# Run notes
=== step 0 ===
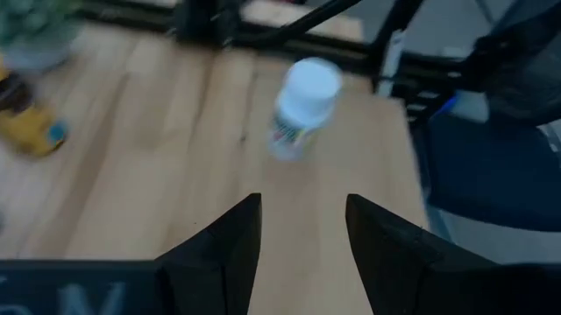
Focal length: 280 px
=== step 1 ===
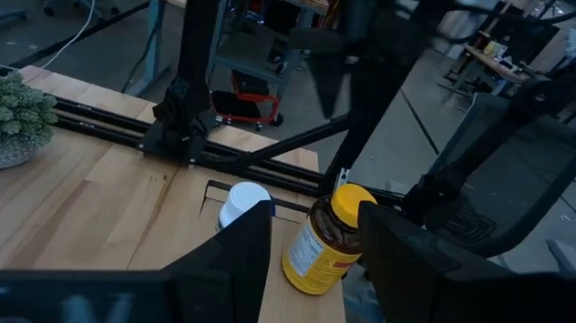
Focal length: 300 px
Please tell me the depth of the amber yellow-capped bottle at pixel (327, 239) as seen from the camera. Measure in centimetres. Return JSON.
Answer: {"value_cm": 29.4}
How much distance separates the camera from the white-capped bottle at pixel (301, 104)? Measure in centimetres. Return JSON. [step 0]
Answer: {"value_cm": 24.0}
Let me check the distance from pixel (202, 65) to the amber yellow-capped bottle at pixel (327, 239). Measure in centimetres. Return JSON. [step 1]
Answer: {"value_cm": 39.6}
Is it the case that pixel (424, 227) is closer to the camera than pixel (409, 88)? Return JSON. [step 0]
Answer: {"value": true}
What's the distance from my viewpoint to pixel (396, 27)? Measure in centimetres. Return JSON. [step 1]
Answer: {"value_cm": 36.6}
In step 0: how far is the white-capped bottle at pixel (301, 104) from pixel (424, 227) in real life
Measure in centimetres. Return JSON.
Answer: {"value_cm": 18.2}
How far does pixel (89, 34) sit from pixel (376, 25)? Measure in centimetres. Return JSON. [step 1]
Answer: {"value_cm": 315.1}
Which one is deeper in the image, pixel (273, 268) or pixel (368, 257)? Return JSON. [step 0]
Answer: {"value": "pixel (273, 268)"}
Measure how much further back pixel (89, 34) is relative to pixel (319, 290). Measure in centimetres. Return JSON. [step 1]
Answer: {"value_cm": 232.0}
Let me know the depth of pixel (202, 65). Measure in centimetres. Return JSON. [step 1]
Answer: {"value_cm": 53.3}
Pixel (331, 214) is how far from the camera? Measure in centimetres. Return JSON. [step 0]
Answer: {"value_cm": 27.8}
